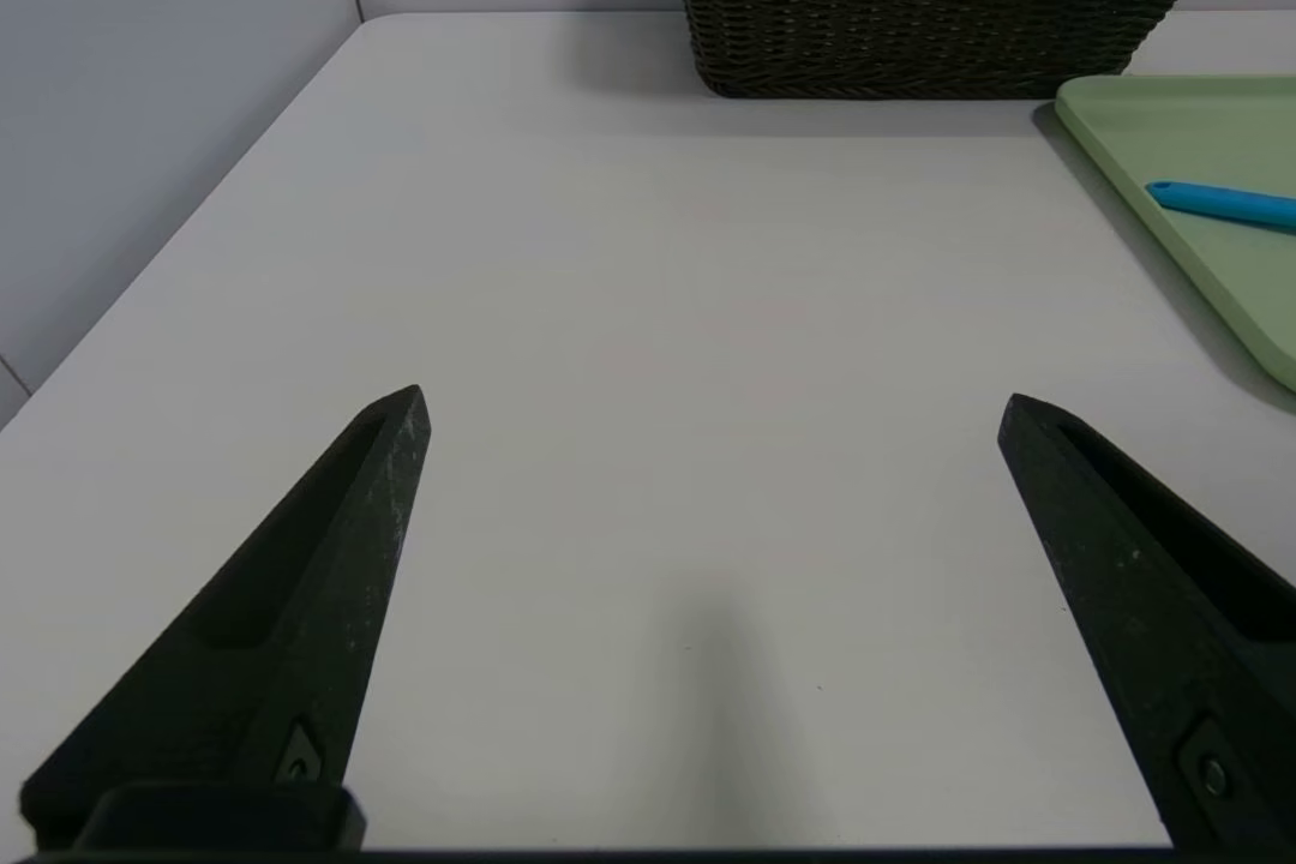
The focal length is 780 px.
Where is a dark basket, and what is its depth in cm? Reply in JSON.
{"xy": [804, 49], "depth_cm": 40.9}
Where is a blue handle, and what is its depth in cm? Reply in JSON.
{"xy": [1221, 202], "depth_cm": 32.8}
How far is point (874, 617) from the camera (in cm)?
20.0
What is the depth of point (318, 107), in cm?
44.4
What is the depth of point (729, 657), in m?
0.193
